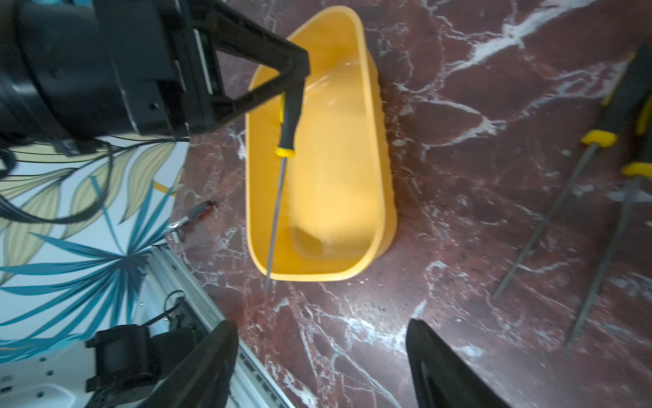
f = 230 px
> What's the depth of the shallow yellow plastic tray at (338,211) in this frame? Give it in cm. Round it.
27 centimetres
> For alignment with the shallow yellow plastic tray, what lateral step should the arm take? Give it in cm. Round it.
Right: 2 centimetres
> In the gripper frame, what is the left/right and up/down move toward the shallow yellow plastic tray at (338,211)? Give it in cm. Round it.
Right: 2 centimetres, then down: 4 centimetres
